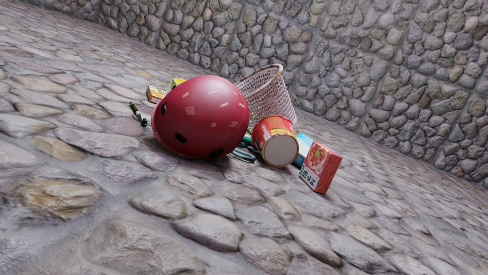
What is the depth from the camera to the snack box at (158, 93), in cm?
124.5
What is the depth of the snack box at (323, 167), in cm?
98.1
